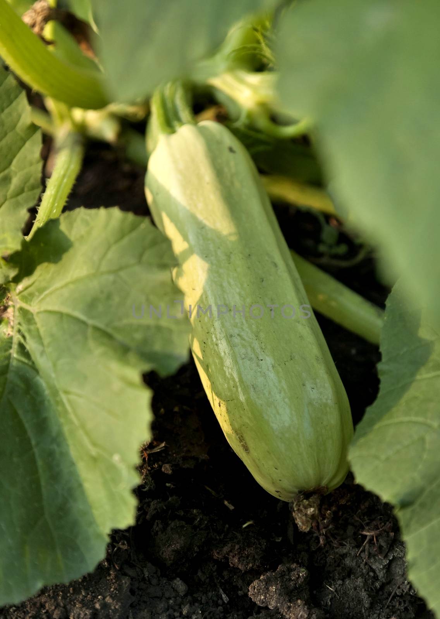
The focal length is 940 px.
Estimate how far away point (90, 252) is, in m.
0.489
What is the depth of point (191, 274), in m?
0.538
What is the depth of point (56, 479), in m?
0.493
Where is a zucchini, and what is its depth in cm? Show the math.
Position in the image: (248, 278)
Edges: (183, 127), (313, 489)
Apparent span = √((313 − 183)² + (489 − 127)²) = 385 px
Real span ≈ 21.9 cm
Depth = focal length × real span / apparent span = 940 × 21.9 / 385 = 53.5 cm
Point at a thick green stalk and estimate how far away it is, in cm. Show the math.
Position in the image: (60, 180)
Edges: (29, 240), (79, 134)
Apparent span = √((79 − 29)² + (240 − 134)²) = 117 px
Real span ≈ 7.6 cm
Depth = focal length × real span / apparent span = 940 × 7.6 / 117 = 61.1 cm
